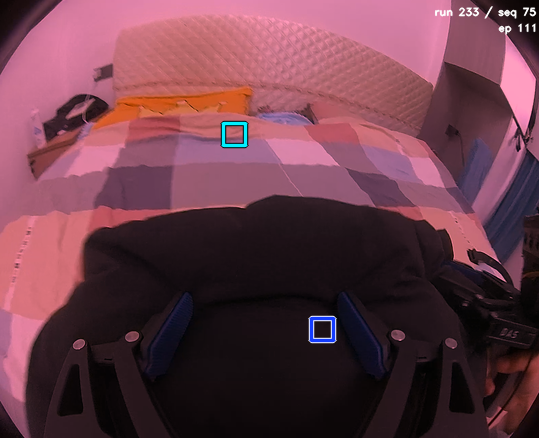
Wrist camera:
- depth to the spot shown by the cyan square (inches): 23.6
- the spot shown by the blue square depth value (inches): 3.9
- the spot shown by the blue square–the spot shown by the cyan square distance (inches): 23.9
